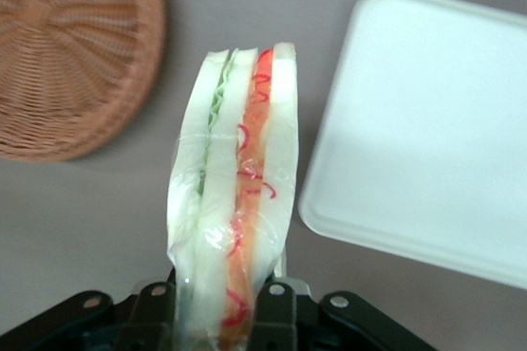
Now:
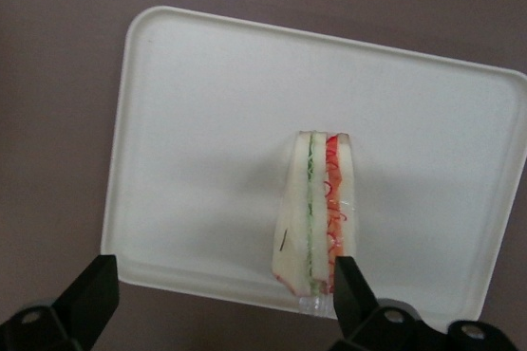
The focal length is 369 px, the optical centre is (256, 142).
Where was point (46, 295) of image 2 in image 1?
hidden
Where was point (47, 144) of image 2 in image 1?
hidden
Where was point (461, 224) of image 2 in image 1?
out of view
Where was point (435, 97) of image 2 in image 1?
out of view
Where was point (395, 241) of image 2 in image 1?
out of view
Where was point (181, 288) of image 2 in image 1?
[362, 239]
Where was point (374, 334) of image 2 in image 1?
on the gripper
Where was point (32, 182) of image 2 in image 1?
hidden
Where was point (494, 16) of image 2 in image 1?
out of view
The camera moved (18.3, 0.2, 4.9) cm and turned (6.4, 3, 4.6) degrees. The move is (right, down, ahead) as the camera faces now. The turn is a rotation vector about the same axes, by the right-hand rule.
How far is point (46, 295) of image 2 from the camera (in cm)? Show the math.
In image 1: hidden, so can't triangulate
Depth by eye ≈ 37.0 cm
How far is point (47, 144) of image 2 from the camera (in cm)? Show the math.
In image 1: hidden, so can't triangulate
Depth by eye ≈ 34.9 cm
